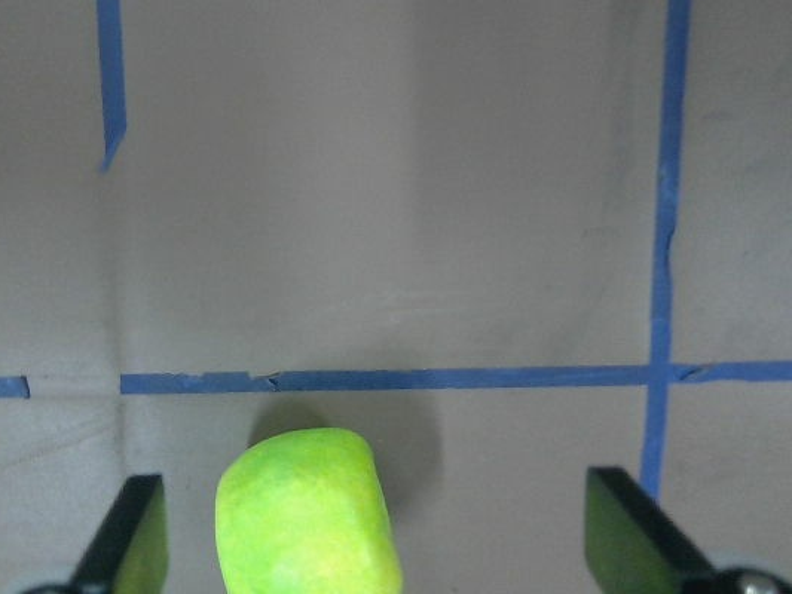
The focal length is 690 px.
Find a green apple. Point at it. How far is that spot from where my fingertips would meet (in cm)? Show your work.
Where the fingertips would meet: pixel (370, 486), depth ≈ 16.0 cm
Green apple: pixel (302, 526), depth ≈ 26.4 cm
Ahead = object depth − fingertip depth = 26.4 − 16.0 = 10.4 cm
Right of the fingertips ≈ -1.8 cm
Down from the fingertips ≈ 5.3 cm
Straight-line distance = √(ahead² + right² + down²) = √(10.4² + (-1.8)² + 5.3²) = 11.8 cm
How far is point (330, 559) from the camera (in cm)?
26.1
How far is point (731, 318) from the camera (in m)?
0.317
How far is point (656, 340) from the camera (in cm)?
31.8
